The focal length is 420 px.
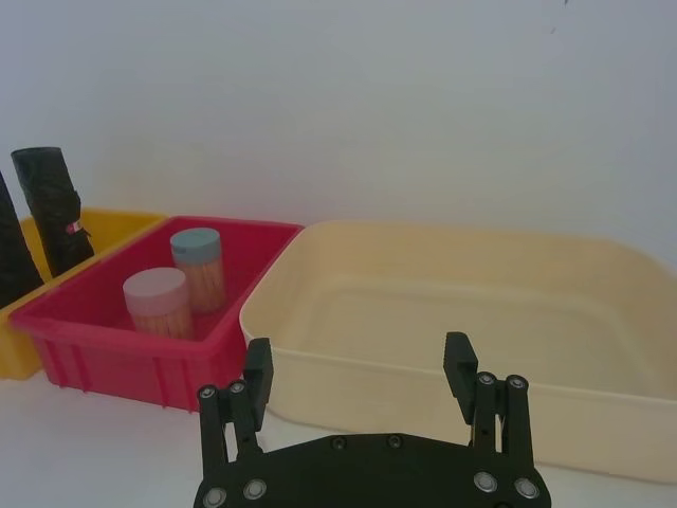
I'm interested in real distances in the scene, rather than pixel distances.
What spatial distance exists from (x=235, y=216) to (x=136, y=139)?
0.547ft

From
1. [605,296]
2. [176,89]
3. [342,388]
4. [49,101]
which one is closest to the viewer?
[342,388]

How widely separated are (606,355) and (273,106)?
440mm

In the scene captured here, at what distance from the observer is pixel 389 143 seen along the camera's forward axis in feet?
1.602

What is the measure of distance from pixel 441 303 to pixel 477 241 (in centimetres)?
8.0

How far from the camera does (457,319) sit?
0.441 metres

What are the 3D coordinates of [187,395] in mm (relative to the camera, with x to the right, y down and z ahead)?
(-114, 108, 315)

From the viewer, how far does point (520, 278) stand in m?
0.471

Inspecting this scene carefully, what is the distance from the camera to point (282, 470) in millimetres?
105

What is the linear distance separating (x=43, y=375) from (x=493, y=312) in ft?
1.435

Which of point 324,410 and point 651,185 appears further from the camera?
point 651,185

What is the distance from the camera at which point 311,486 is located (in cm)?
10.1

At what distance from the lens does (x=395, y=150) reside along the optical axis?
49.0 centimetres

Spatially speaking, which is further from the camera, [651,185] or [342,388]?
[651,185]

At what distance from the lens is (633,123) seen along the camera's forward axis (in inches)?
16.81

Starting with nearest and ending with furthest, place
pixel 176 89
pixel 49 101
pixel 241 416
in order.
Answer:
pixel 241 416
pixel 176 89
pixel 49 101

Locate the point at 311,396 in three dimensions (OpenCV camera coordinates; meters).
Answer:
(-0.019, 0.098, 0.286)

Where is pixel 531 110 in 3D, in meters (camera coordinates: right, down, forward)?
(0.206, -0.152, 0.442)

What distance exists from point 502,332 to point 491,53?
287mm

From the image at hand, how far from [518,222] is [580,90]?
152 mm

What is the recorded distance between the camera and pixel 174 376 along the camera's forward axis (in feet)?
1.007

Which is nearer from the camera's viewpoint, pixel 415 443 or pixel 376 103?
pixel 415 443

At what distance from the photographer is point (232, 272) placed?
0.525 meters
